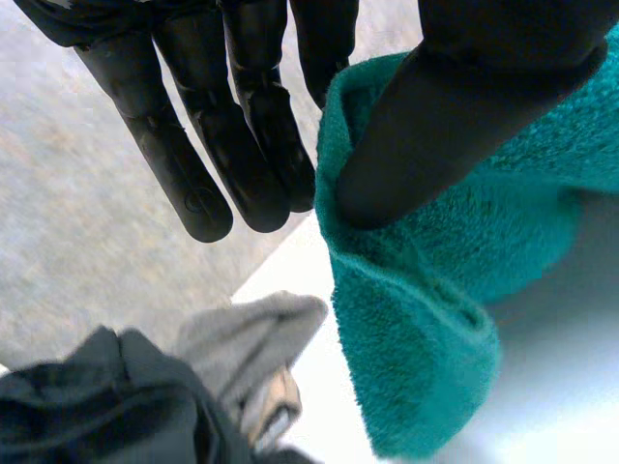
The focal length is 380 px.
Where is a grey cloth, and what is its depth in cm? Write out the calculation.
Location: (237, 345)
Opposite edges: (204, 384), (283, 292)
Apparent span = sqrt((283 - 204)^2 + (384 - 292)^2) = 121 px
Actual span ≈ 14.2 cm
Depth = focal length * actual span / apparent span = 380 * 14.2 / 121 = 44.6 cm
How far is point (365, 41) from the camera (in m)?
0.806
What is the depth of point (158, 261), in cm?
69.0
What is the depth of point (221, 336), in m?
0.436
